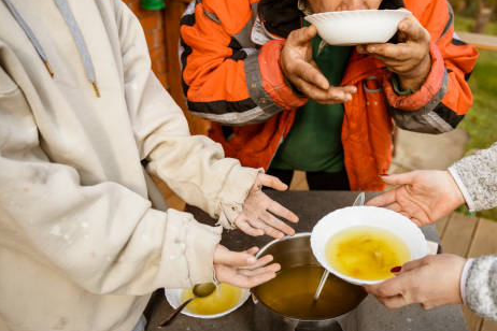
The length of the white bowl with yellow soup @ (x=366, y=243) is about twenty-two centimetres.
In the real world, the longest dimension of the white bowl @ (x=368, y=220) is about twenty-one centimetres.
Judging by eye, the white bowl with yellow soup @ (x=366, y=243) is one hundred ten centimetres from the camera.
